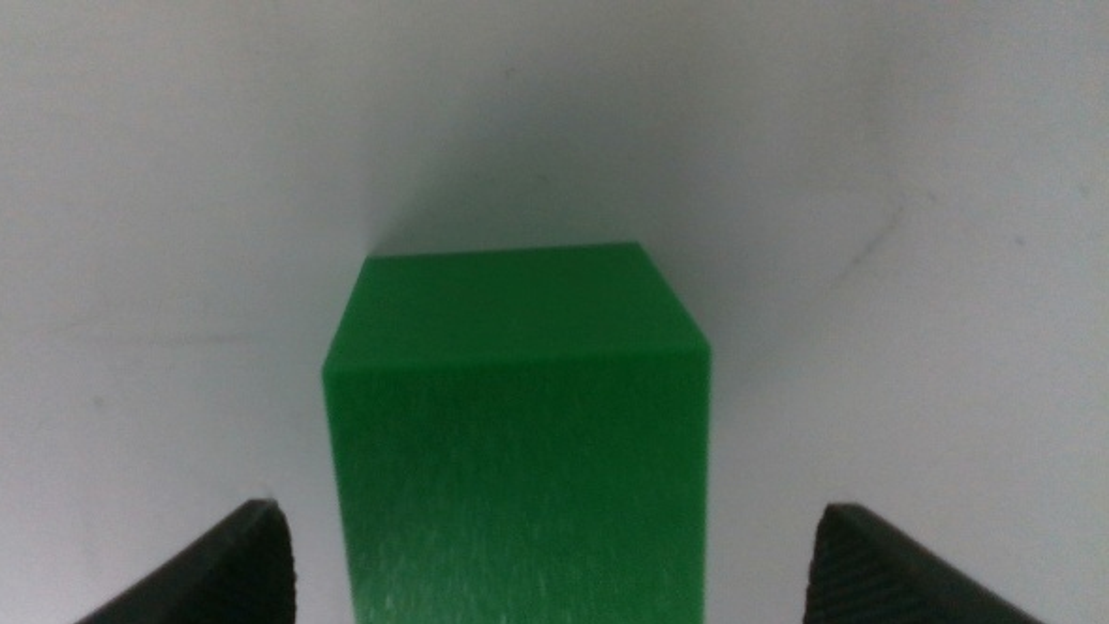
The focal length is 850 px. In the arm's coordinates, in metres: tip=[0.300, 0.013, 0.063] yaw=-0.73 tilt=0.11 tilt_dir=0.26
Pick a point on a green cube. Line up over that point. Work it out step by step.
Green cube: at (517, 452)
Going straight down, the gripper lands at: (547, 571)
Offset right in the picture: about -0.004 m
Offset up in the picture: about 0.021 m
Picture right, in the arm's axes = (cos(yaw), sin(yaw)) = (cos(-0.73), sin(-0.73)) = (0.745, -0.667)
Picture up, in the arm's axes = (-sin(yaw), cos(yaw)) = (0.667, 0.745)
Move = offset right * picture right + offset up * picture up = -0.004 * (0.745, -0.667) + 0.021 * (0.667, 0.745) = (0.011, 0.018) m
New position = tip + move = (0.300, 0.013) + (0.011, 0.018) = (0.311, 0.031) m
Length of the move = sqrt(0.011^2 + 0.018^2) = 0.021 m
Lined up already (within 0.02 m)? 0.021 >= 0.02, so no
